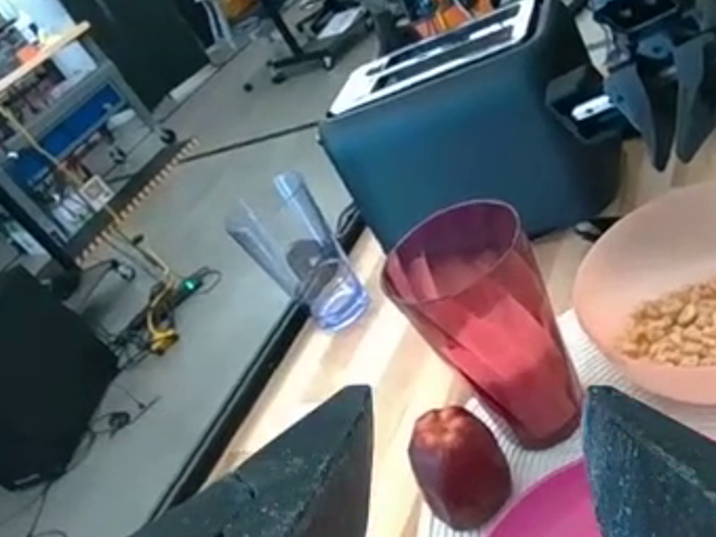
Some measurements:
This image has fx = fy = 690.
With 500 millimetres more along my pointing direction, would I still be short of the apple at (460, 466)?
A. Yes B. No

B

